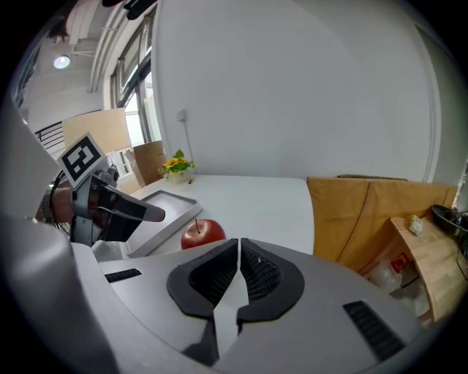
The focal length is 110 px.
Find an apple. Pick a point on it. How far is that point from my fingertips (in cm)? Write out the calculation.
Where the fingertips would meet: at (231, 238), depth ≈ 10.7 cm
Apple: at (203, 233), depth ≈ 16.0 cm
Ahead = object depth − fingertip depth = 16.0 − 10.7 = 5.3 cm
Right of the fingertips ≈ -4.7 cm
Down from the fingertips ≈ 2.0 cm
Distance = √(ahead² + right² + down²) = √(5.3² + (-4.7)² + 2.0²) = 7.4 cm
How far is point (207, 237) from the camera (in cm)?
15.6
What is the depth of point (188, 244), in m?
0.141
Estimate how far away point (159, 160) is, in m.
1.058
